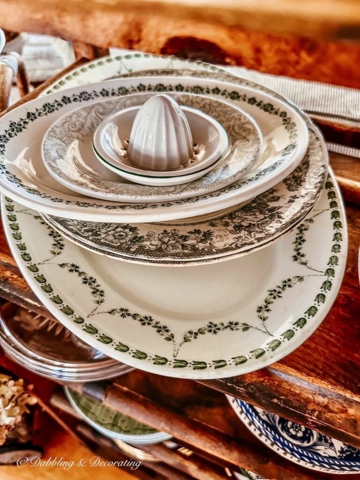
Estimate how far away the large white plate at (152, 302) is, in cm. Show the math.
Edge pixels: (10, 252), (348, 228)
True size ≈ 25.3 cm
Apparent size = √((348 − 10)² + (252 − 228)²) = 339 px
Focal length ≈ 400 px
Distance from the camera = focal length × true size / apparent size = 400 × 25.3 / 339 = 29.9 cm
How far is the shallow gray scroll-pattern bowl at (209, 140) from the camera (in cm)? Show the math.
Edge pixels: (41, 147), (262, 147)
True size ≈ 17.9 cm
Apparent size = 262 − 41 = 221 px
Distance from the camera = focal length × true size / apparent size = 400 × 17.9 / 221 = 32.4 cm
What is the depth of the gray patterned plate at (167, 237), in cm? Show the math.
Edge pixels: (60, 235), (325, 144)
True size ≈ 20.0 cm
Apparent size = √((325 − 60)² + (235 − 144)²) = 280 px
Distance from the camera = focal length × true size / apparent size = 400 × 20.0 / 280 = 28.6 cm
